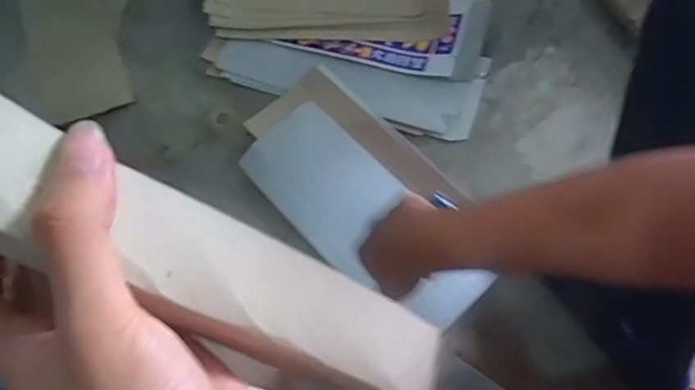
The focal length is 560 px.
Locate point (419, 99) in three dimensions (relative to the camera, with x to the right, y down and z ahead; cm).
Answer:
(10.8, -14.4, 84.3)

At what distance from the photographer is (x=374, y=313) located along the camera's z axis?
239 millimetres

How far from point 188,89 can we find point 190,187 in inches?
7.25

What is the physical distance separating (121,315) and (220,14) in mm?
822

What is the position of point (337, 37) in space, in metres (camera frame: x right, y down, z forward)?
(-0.016, -0.252, 0.894)

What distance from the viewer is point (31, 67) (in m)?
0.905

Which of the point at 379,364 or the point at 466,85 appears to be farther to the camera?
the point at 466,85

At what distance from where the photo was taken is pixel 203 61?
912 mm

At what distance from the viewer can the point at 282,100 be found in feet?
2.809

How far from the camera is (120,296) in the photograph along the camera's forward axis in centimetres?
16.7

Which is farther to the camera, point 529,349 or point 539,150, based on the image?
point 539,150

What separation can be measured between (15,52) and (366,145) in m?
0.603

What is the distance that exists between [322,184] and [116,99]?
1.191 ft

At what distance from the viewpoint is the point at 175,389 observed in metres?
0.165

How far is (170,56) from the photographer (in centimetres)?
92.5

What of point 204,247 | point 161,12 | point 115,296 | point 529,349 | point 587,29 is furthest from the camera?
point 161,12

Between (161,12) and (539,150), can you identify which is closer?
(539,150)

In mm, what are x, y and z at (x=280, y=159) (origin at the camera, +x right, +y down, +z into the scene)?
(-97, -52, 810)

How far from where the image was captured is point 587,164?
2.691 ft

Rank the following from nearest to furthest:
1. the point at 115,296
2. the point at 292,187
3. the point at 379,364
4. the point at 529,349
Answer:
the point at 115,296
the point at 379,364
the point at 529,349
the point at 292,187

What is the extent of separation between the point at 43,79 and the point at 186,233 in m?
0.840

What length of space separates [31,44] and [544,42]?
0.839 meters

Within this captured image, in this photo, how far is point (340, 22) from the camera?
0.903 meters
